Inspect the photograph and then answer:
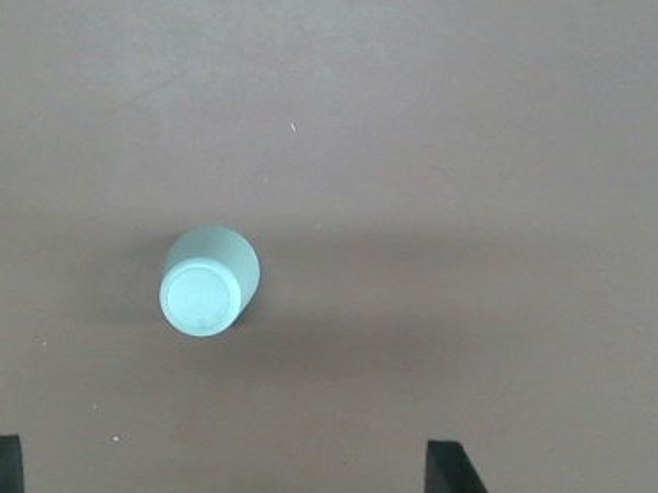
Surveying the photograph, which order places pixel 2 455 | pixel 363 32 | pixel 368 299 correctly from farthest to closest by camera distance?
pixel 368 299 > pixel 363 32 > pixel 2 455

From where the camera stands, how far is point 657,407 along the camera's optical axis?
59.6cm

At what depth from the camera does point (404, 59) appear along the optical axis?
20.73 inches

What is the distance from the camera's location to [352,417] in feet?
1.909

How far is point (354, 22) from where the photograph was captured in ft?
1.702

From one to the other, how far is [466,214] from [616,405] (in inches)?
8.17

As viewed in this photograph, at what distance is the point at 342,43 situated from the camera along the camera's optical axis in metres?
0.521

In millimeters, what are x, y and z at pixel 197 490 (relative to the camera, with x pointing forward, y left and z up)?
(587, 113, -208)

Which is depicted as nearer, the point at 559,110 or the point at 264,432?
the point at 559,110

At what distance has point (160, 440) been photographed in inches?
22.69

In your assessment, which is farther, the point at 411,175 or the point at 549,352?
the point at 549,352

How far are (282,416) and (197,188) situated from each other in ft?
0.665

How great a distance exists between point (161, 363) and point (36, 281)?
0.122 m

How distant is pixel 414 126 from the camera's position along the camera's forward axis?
0.537 meters

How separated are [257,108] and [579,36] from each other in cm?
25.4

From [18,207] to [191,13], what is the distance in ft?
0.681

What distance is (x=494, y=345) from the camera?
576mm

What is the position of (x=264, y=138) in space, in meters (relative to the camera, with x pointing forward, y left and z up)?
(0.532, 0.051, 0.085)

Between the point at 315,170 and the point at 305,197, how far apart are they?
2.3 cm

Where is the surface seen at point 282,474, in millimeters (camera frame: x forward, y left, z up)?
(588, 41, -193)

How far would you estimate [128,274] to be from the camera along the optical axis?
54.7 cm

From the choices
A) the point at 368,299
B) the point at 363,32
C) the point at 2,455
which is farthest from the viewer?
the point at 368,299

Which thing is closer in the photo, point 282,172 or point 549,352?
point 282,172
